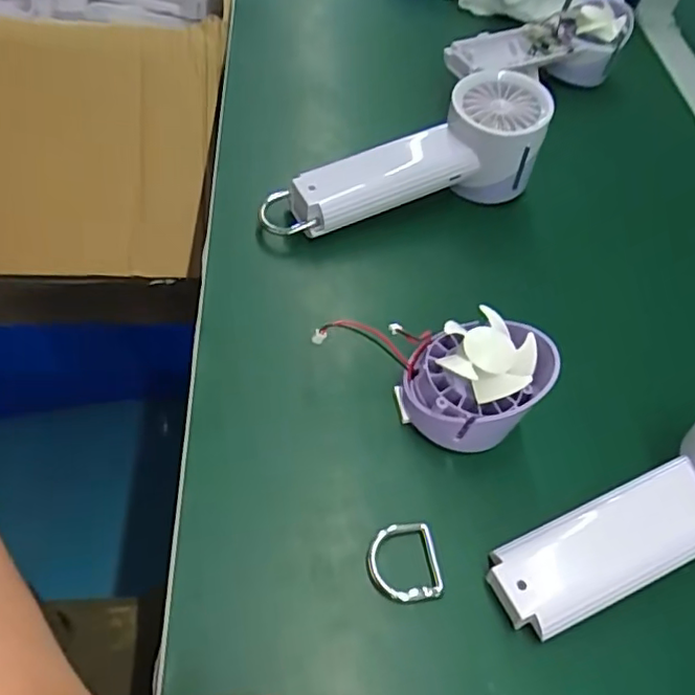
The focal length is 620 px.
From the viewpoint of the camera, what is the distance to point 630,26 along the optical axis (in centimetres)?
51.1

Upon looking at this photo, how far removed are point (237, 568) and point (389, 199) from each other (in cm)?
23.6

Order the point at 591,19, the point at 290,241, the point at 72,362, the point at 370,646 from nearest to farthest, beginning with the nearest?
the point at 370,646, the point at 290,241, the point at 591,19, the point at 72,362

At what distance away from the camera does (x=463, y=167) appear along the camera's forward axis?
395mm

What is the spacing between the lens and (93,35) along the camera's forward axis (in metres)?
0.46

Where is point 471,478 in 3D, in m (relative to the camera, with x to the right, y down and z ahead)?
(0.062, 0.066, 0.312)

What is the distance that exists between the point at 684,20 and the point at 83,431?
2.803 feet

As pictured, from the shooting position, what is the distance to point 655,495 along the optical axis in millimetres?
289

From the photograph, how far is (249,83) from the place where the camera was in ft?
1.81

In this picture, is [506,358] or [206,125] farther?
[206,125]

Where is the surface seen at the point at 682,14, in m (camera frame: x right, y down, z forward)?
(0.331, -0.329, 0.615)

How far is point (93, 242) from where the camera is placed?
2.224ft

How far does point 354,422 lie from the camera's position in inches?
12.83

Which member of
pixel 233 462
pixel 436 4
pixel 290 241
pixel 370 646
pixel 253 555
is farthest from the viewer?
pixel 436 4

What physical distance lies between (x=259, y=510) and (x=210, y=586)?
0.136ft

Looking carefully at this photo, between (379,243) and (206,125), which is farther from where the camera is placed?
(206,125)

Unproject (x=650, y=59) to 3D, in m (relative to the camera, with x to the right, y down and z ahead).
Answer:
(0.253, -0.241, 0.522)

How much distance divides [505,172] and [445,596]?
0.858ft

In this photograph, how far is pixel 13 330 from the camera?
81.2cm

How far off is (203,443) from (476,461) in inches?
5.53

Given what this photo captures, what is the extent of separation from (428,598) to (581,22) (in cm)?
47.0

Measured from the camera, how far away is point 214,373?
338 millimetres

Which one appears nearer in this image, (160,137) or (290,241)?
(290,241)
